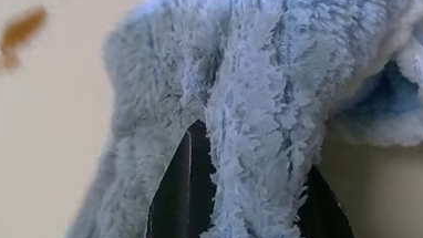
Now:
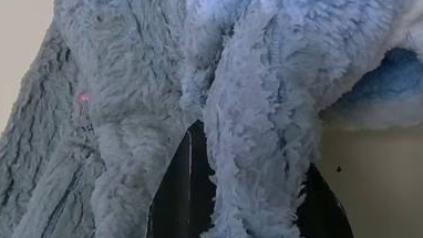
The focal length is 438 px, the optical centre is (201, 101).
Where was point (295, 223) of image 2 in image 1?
on the gripper
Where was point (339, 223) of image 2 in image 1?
on the gripper
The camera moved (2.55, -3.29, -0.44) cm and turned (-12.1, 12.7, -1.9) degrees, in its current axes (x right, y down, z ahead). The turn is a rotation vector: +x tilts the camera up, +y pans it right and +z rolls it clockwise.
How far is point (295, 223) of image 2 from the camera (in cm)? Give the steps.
Match in image 1: it moves with the camera, so can't triangulate
Depth ≈ 8.9 cm
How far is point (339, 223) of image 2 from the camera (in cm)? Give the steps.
Match in image 1: it moves with the camera, so can't triangulate
Depth ≈ 8.9 cm
